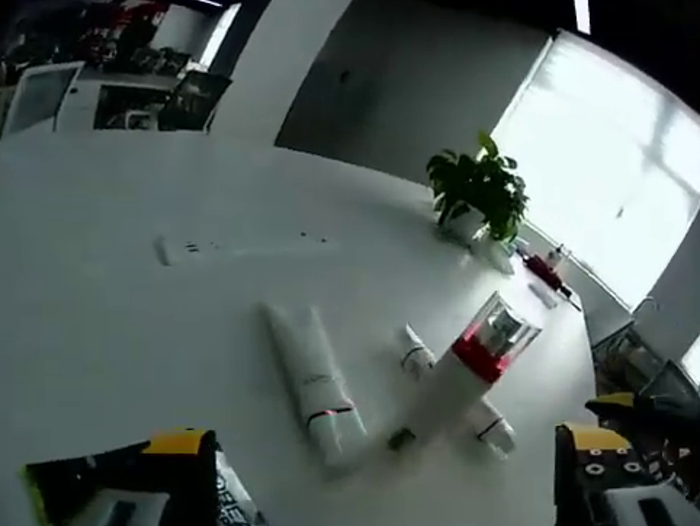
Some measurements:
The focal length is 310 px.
3D distance between the smaller tube at (416, 352) and the spot at pixel (511, 150):
249 cm
nearest to cam (the smaller tube at (416, 352)|the spot at pixel (225, 51)):
the smaller tube at (416, 352)
dist the spot at pixel (304, 132) to the spot at pixel (225, 51):
153 cm
lens-to-spot at pixel (296, 435) distance:
21 cm
lens-to-spot at pixel (304, 132) distance:
353 cm
the spot at pixel (511, 150) depth:
219 cm
camera depth of the spot at pixel (636, 252):
155 cm
the spot at pixel (554, 228) distance to camera:
201 cm
